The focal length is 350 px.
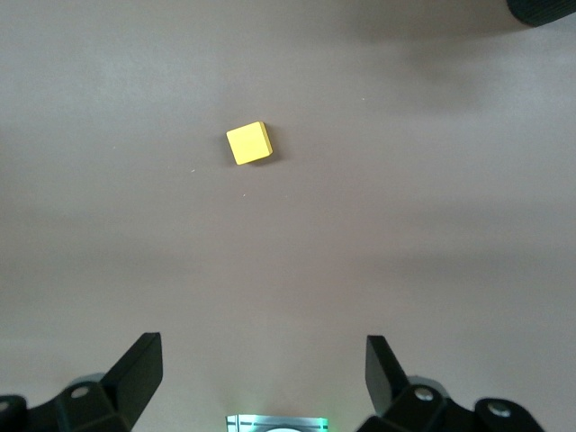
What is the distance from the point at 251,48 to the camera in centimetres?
50.4

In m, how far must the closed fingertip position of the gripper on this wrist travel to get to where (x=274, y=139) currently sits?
0.41

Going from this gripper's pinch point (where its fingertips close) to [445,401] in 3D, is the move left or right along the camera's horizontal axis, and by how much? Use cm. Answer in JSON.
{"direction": "right", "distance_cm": 5.6}

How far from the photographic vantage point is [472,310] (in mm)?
585

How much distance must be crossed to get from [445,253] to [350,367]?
0.26 metres

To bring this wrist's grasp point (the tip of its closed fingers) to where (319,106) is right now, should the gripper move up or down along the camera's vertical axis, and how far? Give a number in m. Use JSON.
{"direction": "up", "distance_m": 0.225}

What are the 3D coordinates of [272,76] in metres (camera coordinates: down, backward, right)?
(-0.207, -0.513, -0.027)

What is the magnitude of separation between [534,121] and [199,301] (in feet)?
1.98

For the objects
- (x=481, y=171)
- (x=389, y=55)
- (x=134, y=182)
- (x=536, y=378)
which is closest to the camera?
(x=389, y=55)

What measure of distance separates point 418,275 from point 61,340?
661 millimetres

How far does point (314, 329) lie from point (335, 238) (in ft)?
0.57

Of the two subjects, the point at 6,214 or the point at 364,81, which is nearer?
the point at 364,81

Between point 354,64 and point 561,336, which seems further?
point 561,336

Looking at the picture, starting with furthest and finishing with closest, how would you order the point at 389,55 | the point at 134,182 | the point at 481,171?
1. the point at 134,182
2. the point at 481,171
3. the point at 389,55

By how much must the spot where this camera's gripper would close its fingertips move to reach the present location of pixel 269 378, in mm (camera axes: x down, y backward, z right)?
(239, -479, -28)

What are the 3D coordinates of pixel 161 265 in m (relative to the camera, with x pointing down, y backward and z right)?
(0.084, -0.599, -0.222)

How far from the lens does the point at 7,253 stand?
1.997ft

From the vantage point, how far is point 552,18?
454 millimetres

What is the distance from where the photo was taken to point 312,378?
63.8 cm

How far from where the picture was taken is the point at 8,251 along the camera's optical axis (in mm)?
608

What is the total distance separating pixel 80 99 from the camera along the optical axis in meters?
0.54

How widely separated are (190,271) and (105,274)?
15.4cm

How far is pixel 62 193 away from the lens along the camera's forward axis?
0.58m

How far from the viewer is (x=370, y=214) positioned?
555mm

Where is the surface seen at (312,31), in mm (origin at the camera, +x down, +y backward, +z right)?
(-265, -495, 32)

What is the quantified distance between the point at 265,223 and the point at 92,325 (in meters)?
0.38

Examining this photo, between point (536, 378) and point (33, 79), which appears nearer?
point (33, 79)
